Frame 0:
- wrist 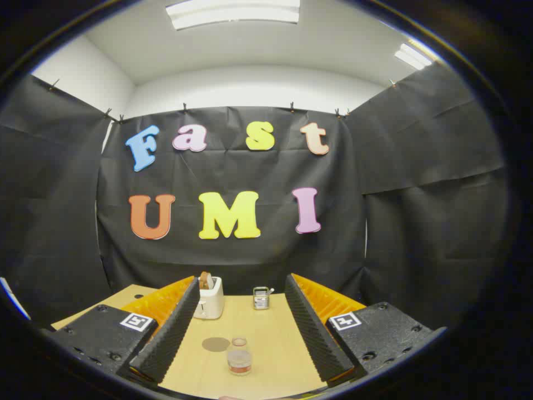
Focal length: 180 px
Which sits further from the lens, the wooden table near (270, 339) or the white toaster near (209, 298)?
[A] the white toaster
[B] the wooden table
A
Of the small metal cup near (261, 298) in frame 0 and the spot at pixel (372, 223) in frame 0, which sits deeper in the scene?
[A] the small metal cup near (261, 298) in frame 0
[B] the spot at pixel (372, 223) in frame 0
B
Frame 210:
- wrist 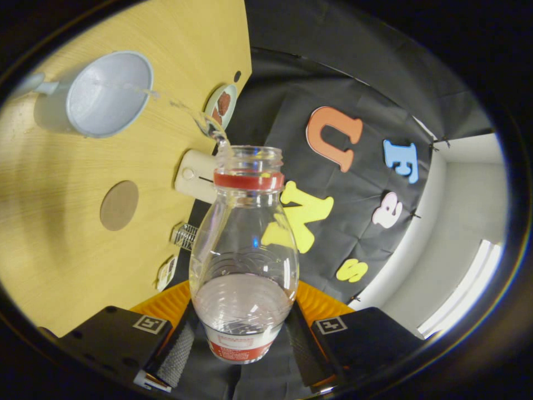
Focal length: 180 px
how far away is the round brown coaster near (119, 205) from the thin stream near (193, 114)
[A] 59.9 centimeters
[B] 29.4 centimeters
B
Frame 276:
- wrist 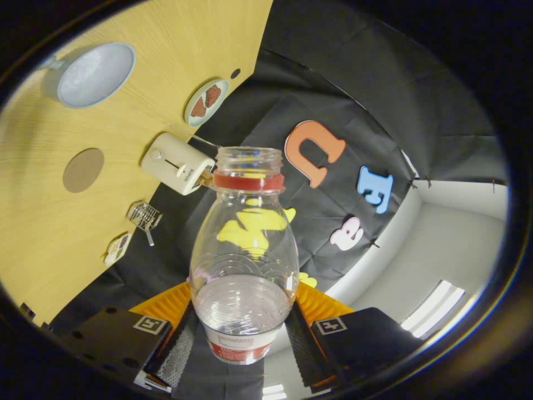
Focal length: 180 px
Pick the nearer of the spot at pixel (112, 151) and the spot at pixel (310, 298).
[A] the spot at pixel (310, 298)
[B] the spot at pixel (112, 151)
A
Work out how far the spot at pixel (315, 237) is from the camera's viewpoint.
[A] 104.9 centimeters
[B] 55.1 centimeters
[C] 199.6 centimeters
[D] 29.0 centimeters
A
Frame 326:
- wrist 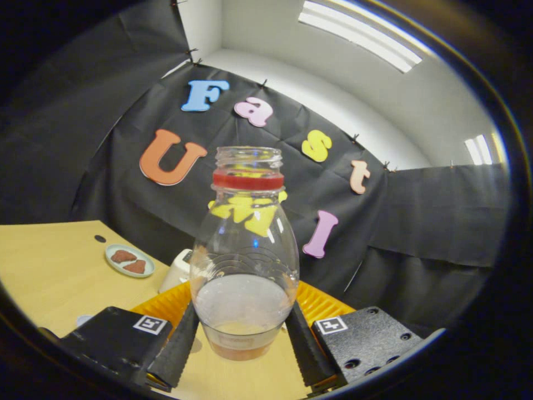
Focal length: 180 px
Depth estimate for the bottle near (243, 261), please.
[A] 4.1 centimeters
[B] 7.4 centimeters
B
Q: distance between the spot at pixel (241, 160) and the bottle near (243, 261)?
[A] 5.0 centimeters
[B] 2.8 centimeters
A
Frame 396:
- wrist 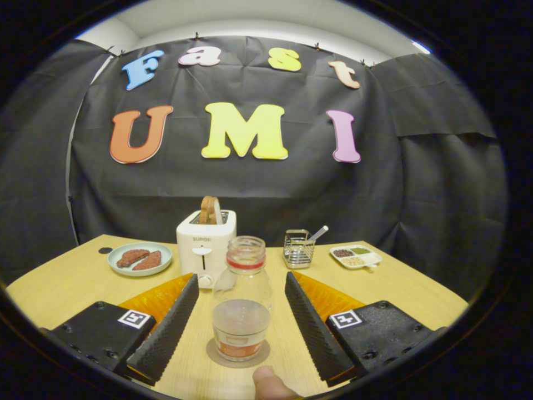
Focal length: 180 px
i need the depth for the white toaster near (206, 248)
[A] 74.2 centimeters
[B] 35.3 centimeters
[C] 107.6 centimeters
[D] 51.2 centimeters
B
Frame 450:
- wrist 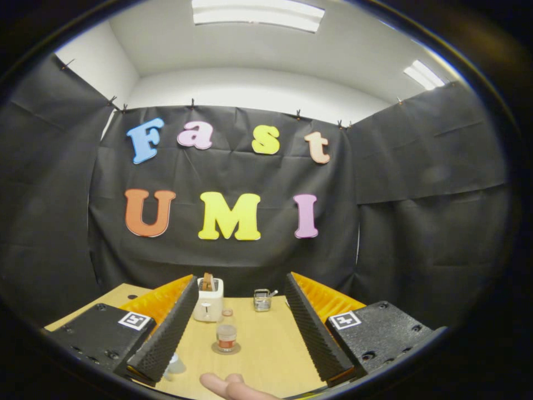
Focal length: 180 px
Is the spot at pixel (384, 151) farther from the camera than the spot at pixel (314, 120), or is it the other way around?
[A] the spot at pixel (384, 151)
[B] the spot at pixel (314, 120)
B
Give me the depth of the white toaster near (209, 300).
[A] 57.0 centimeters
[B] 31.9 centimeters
A
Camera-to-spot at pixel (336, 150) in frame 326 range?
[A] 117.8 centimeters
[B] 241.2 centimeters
A
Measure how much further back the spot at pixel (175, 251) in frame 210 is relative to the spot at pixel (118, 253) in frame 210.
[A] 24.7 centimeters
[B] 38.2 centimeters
B
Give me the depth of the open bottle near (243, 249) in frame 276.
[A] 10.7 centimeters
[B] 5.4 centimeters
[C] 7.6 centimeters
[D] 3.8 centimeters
C
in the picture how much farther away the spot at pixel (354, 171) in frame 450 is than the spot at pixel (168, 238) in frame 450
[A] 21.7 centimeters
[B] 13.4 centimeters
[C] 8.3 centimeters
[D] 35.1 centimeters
D
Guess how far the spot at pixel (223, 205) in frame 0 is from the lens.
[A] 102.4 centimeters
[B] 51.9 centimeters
A
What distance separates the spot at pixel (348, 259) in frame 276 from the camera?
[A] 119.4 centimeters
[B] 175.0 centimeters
A
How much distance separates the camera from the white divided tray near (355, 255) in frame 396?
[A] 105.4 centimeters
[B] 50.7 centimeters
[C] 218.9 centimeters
B
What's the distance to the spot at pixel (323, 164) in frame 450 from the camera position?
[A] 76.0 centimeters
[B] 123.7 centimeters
B
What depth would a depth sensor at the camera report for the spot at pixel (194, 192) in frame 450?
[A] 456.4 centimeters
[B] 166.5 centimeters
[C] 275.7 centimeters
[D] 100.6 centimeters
D
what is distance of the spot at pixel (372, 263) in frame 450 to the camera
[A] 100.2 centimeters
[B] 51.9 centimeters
A
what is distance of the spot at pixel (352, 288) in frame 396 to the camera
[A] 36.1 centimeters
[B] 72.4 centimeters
A
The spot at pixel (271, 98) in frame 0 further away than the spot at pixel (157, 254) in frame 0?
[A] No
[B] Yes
B
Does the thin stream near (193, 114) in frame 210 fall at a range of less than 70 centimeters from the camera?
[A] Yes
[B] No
A
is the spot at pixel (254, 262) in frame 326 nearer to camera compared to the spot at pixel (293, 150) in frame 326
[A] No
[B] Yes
B
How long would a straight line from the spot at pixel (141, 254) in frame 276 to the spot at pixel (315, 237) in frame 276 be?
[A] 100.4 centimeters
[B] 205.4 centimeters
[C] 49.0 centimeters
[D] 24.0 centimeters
A
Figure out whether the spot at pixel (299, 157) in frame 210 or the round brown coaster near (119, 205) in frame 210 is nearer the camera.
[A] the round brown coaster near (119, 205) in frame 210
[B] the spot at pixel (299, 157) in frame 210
A
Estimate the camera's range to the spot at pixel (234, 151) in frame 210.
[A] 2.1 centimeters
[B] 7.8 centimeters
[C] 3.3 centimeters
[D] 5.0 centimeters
B
